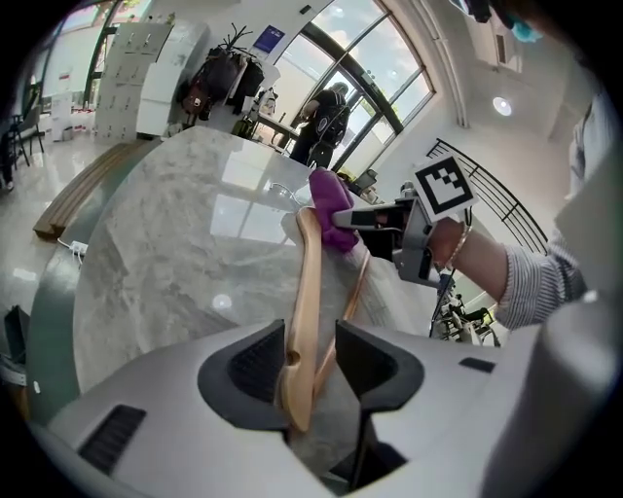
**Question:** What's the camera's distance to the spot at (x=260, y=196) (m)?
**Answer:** ~0.213 metres

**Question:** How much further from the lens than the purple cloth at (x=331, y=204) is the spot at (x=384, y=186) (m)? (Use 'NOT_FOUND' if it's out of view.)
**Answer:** ~4.192 metres

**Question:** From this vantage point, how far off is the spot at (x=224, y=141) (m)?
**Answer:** ~0.287 metres

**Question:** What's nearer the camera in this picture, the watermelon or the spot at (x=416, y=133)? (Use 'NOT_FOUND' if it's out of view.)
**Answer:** NOT_FOUND

